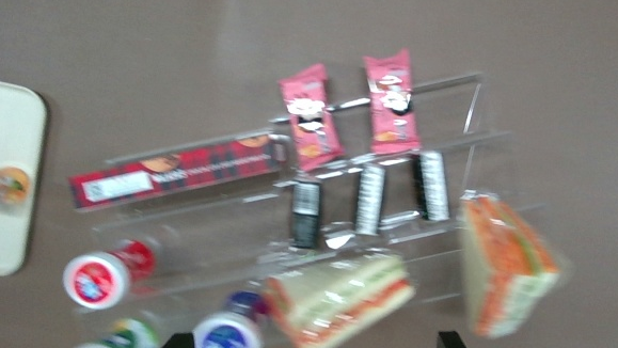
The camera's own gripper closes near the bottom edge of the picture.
The sideways correction needed to align the end effector with the pink snack pack at pixel (390,81) is 61 millimeters right.
The Euclidean distance from the gripper fingertips to the sandwich at pixel (321,303) is 195 millimeters.
In the gripper's forward direction, the gap from the tips to the pink snack pack at pixel (390,81) measures 367 millimeters.
